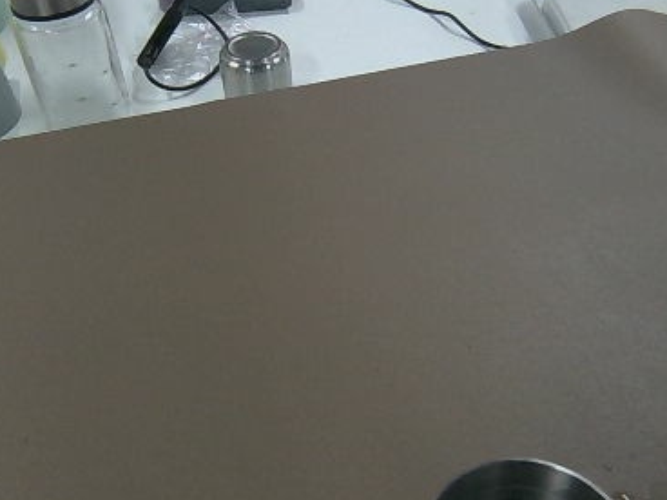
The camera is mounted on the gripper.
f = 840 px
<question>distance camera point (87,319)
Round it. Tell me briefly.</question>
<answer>Point (87,319) has a depth from the camera of 40 cm.</answer>
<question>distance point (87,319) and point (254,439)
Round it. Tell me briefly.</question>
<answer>The actual distance between point (87,319) and point (254,439) is close to 11 cm.</answer>
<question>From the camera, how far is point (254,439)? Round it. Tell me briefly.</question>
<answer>The depth of point (254,439) is 34 cm.</answer>
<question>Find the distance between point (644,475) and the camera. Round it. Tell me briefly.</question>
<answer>Seen from the camera, point (644,475) lies at a depth of 32 cm.</answer>
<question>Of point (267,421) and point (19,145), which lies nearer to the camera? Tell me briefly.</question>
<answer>Between point (267,421) and point (19,145), the one closer to the camera is point (267,421).</answer>
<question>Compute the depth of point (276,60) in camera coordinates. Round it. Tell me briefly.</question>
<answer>From where the picture was taken, point (276,60) is about 66 cm away.</answer>
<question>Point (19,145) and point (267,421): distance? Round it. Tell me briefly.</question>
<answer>Straight-line distance, point (19,145) to point (267,421): 25 cm.</answer>
